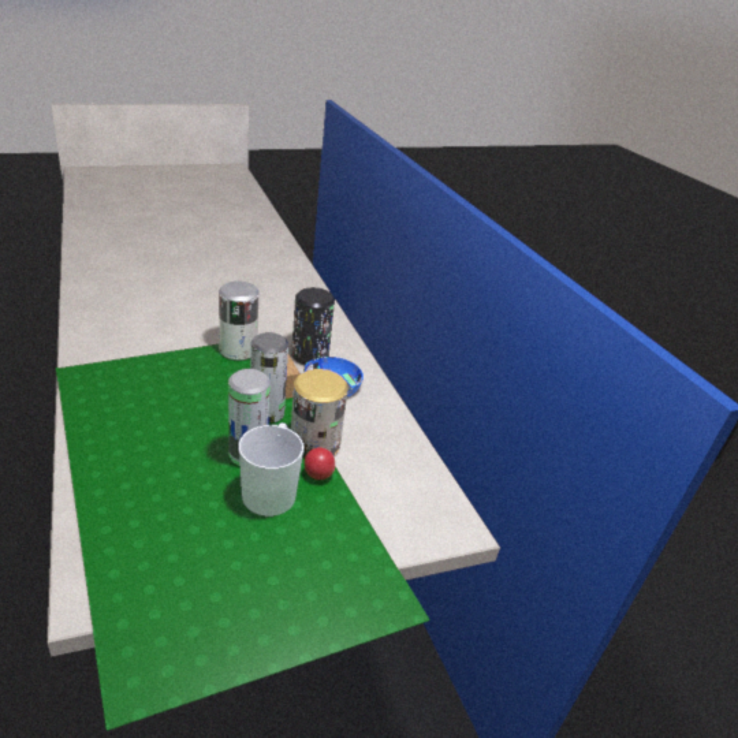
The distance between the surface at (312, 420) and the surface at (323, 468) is 7 centimeters.
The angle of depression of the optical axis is 34 degrees.
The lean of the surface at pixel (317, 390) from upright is 89 degrees.
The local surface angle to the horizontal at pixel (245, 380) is 1 degree.
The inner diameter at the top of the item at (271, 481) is 8 centimeters.
